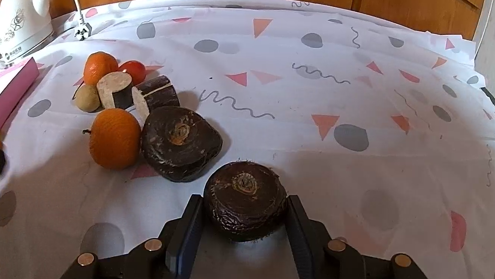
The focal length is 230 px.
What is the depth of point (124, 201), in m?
0.122
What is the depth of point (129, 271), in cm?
6.1
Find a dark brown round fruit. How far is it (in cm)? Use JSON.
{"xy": [245, 200], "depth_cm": 10.5}
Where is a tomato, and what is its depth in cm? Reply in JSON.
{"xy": [134, 70], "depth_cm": 19.9}
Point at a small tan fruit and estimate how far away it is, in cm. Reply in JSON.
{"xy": [88, 98], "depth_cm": 16.9}
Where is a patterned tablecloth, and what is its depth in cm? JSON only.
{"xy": [362, 102], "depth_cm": 20.5}
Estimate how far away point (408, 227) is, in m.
0.113
